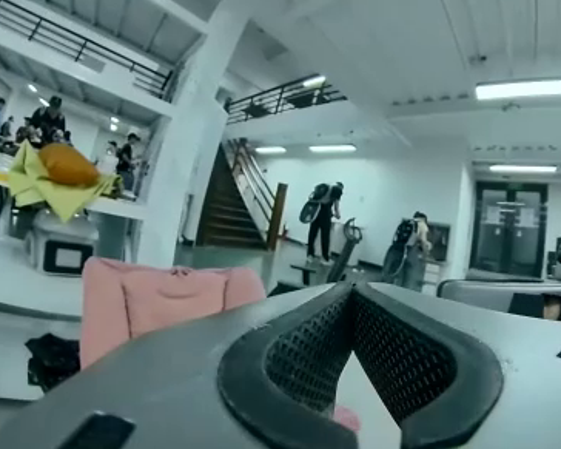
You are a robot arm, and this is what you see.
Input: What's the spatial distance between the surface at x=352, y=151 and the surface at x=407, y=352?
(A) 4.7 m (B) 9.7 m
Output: (A) 4.7 m
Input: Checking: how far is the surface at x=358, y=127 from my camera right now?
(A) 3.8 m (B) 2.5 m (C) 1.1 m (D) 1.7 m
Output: (A) 3.8 m
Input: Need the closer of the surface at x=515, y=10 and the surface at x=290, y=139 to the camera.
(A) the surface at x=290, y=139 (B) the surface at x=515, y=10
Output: (B) the surface at x=515, y=10
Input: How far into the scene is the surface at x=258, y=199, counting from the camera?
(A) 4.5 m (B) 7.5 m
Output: (A) 4.5 m
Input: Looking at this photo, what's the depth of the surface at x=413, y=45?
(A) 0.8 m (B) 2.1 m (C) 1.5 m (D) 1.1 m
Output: (C) 1.5 m
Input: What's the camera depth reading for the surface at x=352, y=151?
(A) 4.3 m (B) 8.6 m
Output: (A) 4.3 m
